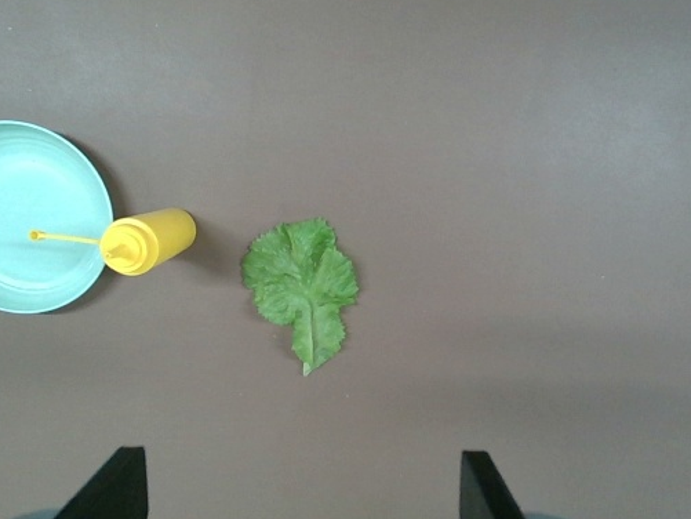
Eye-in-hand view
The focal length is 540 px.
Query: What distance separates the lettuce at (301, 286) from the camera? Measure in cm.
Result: ~57.4 cm
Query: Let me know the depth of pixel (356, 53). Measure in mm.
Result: ~550 mm
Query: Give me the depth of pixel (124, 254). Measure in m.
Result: ~0.423 m
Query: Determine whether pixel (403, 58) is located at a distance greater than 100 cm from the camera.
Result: No
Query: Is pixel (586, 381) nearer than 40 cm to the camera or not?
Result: No
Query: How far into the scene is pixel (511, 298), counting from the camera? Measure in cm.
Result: ~59.3 cm
